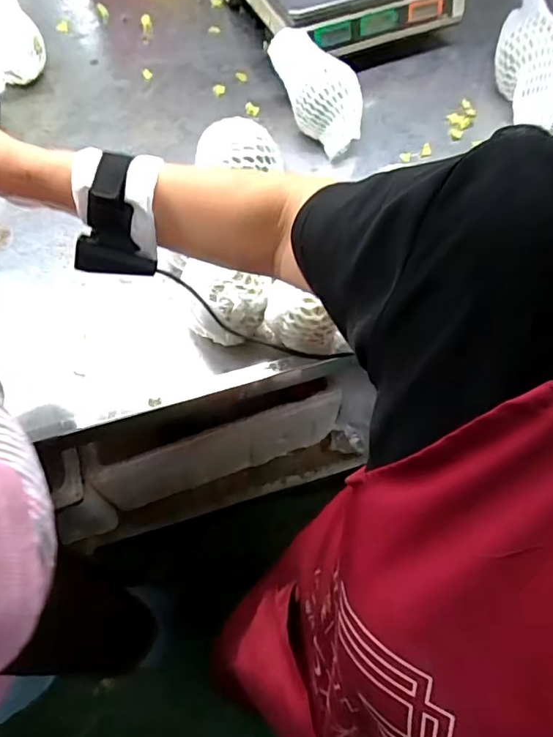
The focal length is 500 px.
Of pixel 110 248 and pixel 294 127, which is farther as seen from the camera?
pixel 294 127

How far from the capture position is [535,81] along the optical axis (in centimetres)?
81.9

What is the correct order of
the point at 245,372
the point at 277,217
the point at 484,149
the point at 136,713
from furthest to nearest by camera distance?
the point at 136,713
the point at 245,372
the point at 277,217
the point at 484,149

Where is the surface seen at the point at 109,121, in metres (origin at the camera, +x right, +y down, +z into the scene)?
(-0.267, -0.390, 0.838)

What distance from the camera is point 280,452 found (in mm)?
1119

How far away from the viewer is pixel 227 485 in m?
1.113

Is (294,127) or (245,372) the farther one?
(294,127)

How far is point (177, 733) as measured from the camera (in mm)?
1134

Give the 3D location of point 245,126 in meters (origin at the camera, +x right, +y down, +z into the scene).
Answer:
(-0.040, -0.309, 0.679)

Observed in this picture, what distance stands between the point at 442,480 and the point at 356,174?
68.6cm

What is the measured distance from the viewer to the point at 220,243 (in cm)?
41.4

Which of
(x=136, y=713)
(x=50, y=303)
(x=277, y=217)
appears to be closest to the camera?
(x=277, y=217)

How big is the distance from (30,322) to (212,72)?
54.6cm

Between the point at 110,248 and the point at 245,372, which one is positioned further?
the point at 245,372

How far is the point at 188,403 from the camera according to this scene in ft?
1.912

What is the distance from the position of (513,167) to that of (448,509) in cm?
15.0

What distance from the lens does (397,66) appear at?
91.6 centimetres

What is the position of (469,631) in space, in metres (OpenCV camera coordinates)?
(0.080, 0.110, 0.200)

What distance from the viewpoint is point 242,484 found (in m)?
1.119

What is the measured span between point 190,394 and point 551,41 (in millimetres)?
765

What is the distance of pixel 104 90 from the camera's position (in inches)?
34.34

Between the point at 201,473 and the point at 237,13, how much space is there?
2.894ft

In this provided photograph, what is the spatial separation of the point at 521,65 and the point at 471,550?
87.3 centimetres
